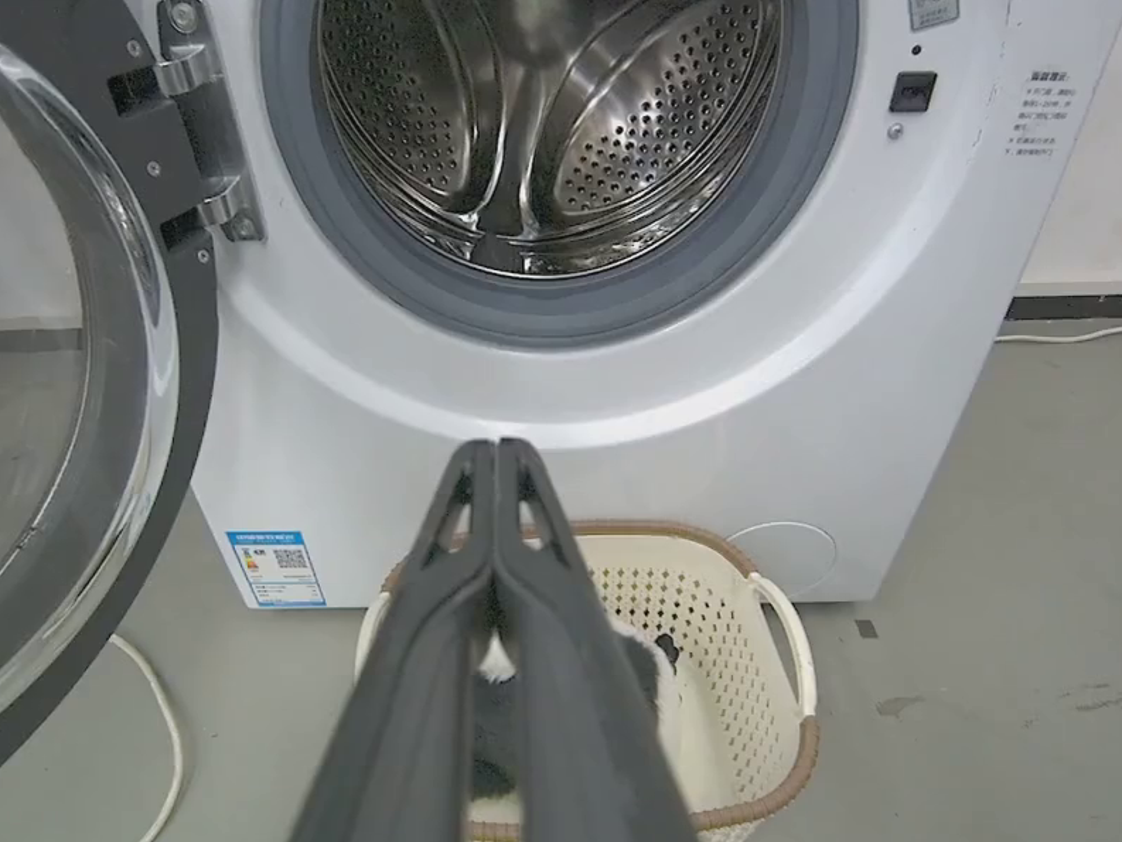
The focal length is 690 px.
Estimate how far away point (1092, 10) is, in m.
0.338
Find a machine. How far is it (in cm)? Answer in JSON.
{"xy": [422, 248], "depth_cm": 47.8}
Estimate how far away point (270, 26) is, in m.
0.376
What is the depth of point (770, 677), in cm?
49.0
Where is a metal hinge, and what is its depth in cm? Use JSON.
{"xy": [188, 71], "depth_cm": 37.4}
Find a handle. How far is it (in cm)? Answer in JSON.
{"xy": [761, 583], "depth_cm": 51.5}
